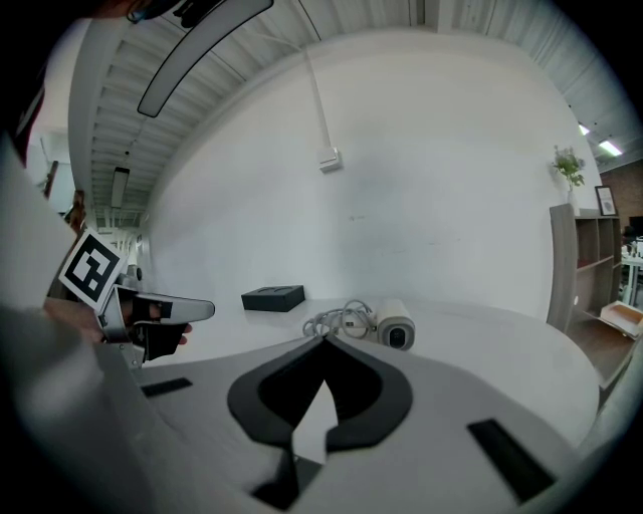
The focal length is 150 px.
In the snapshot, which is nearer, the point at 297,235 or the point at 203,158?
the point at 297,235

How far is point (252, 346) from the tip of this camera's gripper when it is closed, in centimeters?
31.6

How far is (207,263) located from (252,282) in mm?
486

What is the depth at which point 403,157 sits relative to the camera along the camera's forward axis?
481 millimetres

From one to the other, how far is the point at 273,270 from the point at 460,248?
0.796 metres

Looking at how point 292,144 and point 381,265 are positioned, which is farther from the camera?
point 292,144

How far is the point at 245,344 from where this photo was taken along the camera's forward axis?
0.333m

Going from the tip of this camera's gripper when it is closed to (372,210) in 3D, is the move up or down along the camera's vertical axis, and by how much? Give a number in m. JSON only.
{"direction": "up", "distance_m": 0.235}

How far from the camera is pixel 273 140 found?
67.8 centimetres

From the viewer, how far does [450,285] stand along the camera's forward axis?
1.500 ft

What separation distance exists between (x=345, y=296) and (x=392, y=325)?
37.7 centimetres

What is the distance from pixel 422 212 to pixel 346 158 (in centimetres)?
37.2

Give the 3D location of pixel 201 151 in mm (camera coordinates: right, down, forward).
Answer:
(-1089, -962, 964)

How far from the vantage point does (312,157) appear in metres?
0.609

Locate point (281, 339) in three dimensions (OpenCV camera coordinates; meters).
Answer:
(-0.104, 0.204, 0.347)

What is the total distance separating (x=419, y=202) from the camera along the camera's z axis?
0.480 meters

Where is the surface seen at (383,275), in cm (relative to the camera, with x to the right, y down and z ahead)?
(22.5, 6.4, 54.5)

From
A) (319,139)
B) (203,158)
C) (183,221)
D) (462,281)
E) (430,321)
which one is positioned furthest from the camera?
(183,221)

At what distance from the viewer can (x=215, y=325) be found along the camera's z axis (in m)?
0.461

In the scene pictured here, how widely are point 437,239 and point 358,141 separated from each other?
504 millimetres

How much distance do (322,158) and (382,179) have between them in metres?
0.255

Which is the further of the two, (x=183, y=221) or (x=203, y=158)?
(x=183, y=221)

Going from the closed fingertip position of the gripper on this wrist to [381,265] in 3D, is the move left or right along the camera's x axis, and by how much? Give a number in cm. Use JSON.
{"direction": "right", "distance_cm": 22.3}

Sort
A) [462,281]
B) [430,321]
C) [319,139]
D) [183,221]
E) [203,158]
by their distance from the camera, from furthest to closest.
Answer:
1. [183,221]
2. [203,158]
3. [319,139]
4. [462,281]
5. [430,321]

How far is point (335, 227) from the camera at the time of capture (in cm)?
59.8

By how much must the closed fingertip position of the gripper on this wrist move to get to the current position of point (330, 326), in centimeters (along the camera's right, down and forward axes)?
(2.2, 9.8, 21.2)

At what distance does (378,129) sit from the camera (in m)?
0.499
